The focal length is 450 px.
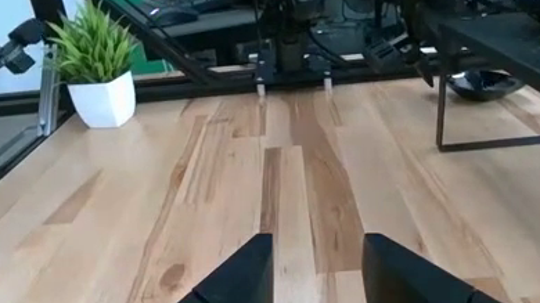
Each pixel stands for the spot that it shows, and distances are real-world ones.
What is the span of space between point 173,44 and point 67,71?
7.49 inches

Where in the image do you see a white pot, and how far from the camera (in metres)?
(103,100), 0.632 metres

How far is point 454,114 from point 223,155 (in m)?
0.30

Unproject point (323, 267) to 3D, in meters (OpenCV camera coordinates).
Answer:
(0.041, 0.089, 0.340)

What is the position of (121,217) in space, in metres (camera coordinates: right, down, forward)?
(-0.142, 0.064, 0.435)

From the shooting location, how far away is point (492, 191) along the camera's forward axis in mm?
408

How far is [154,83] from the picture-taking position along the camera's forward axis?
2.545 feet

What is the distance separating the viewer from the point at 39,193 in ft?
1.64

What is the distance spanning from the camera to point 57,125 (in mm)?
681

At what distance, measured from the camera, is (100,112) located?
64.4 centimetres

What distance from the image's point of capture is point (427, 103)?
2.046 feet

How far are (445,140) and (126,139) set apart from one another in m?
0.40

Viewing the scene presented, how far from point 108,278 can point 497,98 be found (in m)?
0.53

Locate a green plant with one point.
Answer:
[96, 42]

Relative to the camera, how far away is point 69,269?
1.214 ft

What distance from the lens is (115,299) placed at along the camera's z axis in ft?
1.09

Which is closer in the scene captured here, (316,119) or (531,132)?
(531,132)

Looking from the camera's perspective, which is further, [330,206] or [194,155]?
[194,155]

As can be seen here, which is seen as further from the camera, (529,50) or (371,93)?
(371,93)
